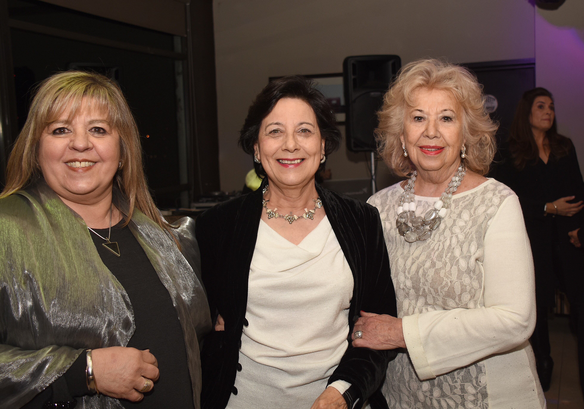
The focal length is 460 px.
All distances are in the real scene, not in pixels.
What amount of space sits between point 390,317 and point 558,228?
2877 mm

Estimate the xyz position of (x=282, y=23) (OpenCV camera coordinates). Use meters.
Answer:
(-0.13, -2.60, 6.56)

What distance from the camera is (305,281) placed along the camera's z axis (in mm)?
1592

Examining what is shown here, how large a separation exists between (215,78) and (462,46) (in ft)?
11.5

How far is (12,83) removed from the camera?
3.95 meters

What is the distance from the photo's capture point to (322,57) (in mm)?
6441

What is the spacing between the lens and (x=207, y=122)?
21.9 feet

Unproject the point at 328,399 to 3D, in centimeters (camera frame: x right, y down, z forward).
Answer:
(12, 62, 144)

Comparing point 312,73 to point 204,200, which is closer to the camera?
point 204,200

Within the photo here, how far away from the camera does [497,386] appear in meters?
1.55

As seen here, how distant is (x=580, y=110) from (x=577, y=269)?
209 centimetres

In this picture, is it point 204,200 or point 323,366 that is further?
point 204,200

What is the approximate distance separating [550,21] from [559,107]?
0.92 meters

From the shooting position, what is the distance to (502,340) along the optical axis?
57.1 inches

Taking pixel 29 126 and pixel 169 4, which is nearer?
pixel 29 126

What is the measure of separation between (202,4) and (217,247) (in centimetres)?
580

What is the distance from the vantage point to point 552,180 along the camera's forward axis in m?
3.62

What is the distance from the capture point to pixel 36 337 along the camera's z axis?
123cm

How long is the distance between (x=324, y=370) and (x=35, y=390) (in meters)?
0.87

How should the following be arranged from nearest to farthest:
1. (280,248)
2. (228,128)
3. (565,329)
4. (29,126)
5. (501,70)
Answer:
(29,126)
(280,248)
(565,329)
(501,70)
(228,128)

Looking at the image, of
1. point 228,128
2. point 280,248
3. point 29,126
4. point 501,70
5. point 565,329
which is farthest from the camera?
point 228,128

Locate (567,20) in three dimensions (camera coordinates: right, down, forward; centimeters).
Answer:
(292, -195, 484)

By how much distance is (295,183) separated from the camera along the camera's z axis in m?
1.66
